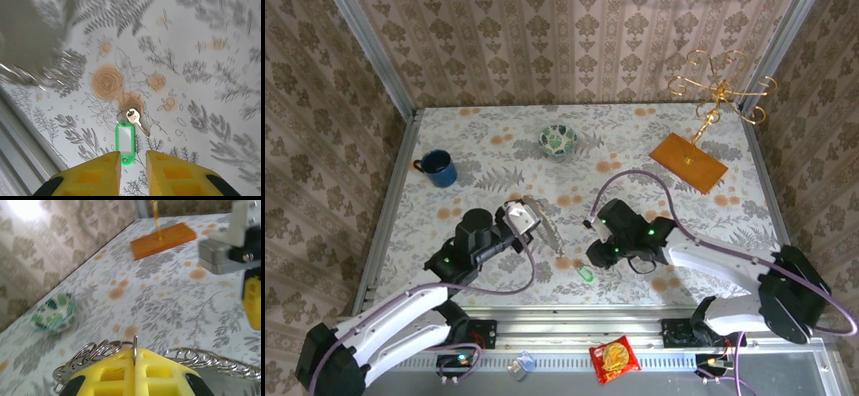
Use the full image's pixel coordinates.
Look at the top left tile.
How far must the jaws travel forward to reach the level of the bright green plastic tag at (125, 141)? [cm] 6.9
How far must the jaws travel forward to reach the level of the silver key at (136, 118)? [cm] 7.8
